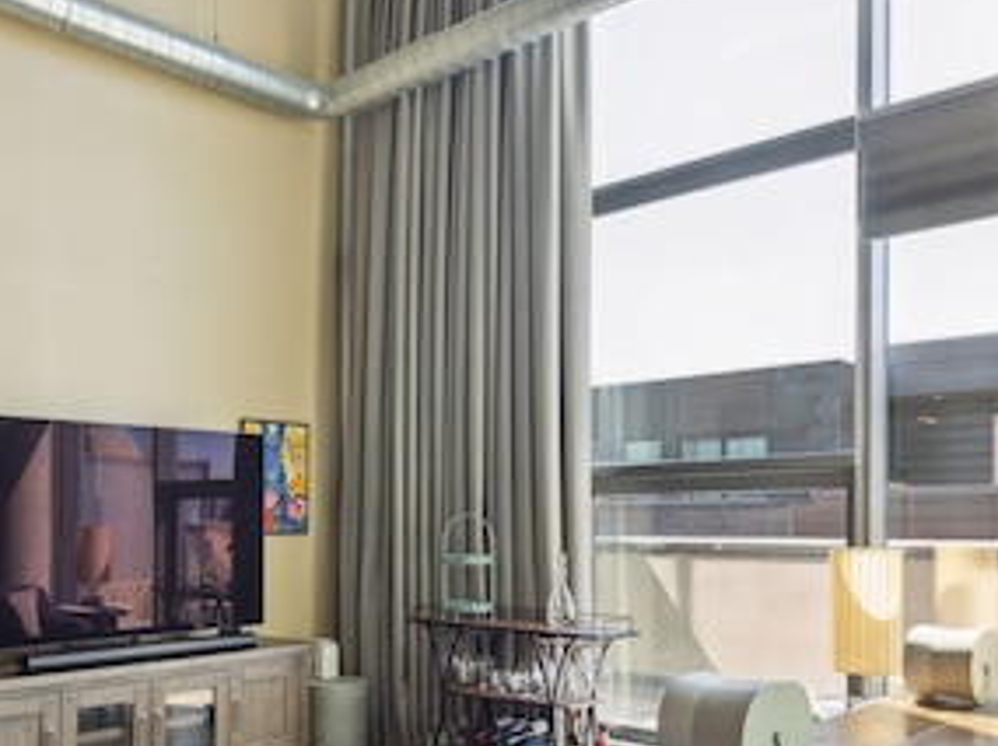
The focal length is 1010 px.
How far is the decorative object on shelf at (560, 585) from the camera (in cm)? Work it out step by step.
Edges: (561, 549), (561, 626)
True size ≈ 33.3 cm
Size in the image = 626 - 549 = 77 px
Depth = focal length × true size / size in the image = 1010 × 33.3 / 77 = 436.8 cm
